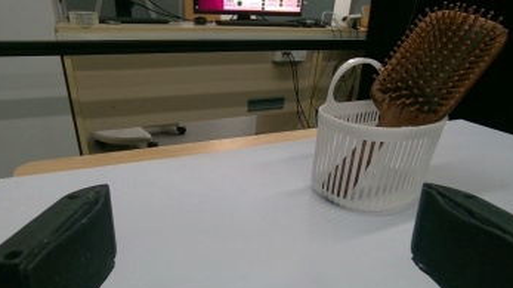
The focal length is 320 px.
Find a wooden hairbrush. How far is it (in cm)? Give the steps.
Location: (448, 48)
Opposite edges: (400, 40), (465, 92)
Size in the image = √((465 − 400)² + (92 − 40)²) = 83 px
Actual size ≈ 8.4 cm
Depth = focal length × actual size / size in the image = 320 × 8.4 / 83 = 32.4 cm
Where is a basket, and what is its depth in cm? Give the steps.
Location: (371, 158)
Opposite edges: (319, 118), (431, 160)
Size in the image = √((431 − 319)² + (160 − 118)²) = 120 px
Actual size ≈ 12.4 cm
Depth = focal length × actual size / size in the image = 320 × 12.4 / 120 = 33.1 cm
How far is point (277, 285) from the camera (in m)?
0.241
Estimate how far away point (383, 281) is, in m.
0.248
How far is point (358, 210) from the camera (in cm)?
33.8
